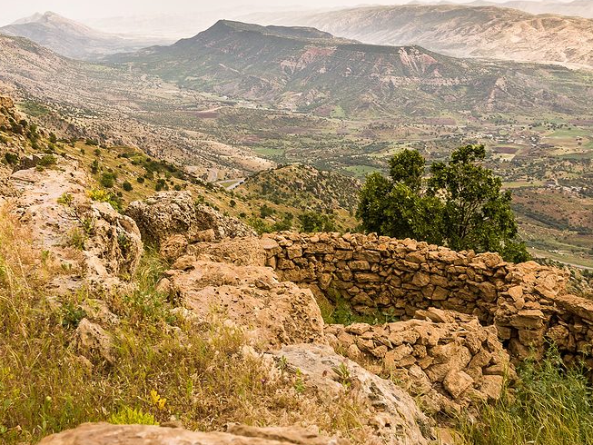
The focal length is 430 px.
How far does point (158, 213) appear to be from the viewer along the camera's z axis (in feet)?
42.1

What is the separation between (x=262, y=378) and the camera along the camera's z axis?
15.6 ft

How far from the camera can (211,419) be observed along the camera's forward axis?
391cm

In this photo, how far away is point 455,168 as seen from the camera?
2731 centimetres

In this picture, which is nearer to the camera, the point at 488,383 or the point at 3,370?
the point at 3,370

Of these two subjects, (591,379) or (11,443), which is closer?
(11,443)

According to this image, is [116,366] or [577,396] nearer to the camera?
[116,366]

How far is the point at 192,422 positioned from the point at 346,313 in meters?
10.6

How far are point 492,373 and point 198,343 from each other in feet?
25.1

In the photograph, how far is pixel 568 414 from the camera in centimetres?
729

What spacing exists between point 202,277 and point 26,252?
4063 mm

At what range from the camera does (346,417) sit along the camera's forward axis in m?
4.64

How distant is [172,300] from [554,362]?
891 centimetres

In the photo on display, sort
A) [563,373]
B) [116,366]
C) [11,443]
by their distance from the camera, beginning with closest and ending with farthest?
1. [11,443]
2. [116,366]
3. [563,373]

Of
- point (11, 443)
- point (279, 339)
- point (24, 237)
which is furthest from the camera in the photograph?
point (279, 339)

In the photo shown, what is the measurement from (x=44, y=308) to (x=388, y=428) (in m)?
4.37

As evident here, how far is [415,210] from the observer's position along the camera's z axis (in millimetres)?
27128

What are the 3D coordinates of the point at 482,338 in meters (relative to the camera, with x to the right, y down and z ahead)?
(4.35, 2.76, 10.79)

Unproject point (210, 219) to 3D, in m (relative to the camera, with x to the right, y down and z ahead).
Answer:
(-2.84, -0.10, 13.57)

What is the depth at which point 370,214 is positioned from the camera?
29.3 meters

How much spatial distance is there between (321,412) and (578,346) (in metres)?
9.16

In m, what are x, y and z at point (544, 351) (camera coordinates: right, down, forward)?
(5.89, 3.13, 11.14)

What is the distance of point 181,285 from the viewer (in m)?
8.64
